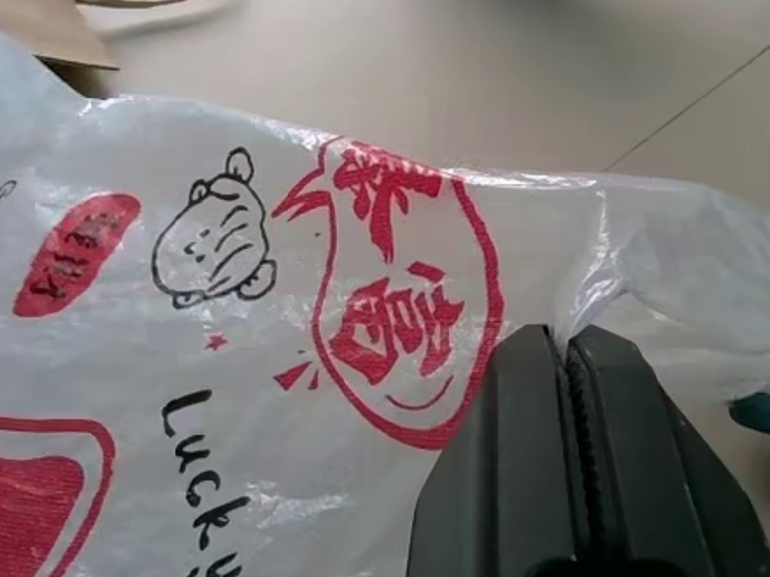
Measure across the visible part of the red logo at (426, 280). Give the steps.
Physical size ~ 4.0 cm
Opposite edges: (313, 317), (497, 258)
Apparent size = sqrt((497 - 313)**2 + (317 - 258)**2) = 193 px
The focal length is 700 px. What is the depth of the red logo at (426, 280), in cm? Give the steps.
Distance = focal length * physical size / apparent size = 700 * 4.0 / 193 = 14.5 cm
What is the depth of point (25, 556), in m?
0.127
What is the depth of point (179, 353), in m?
0.145
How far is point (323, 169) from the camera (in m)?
0.156
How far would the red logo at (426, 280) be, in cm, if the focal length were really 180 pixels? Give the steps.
Distance = focal length * physical size / apparent size = 180 * 4.0 / 193 = 3.7 cm
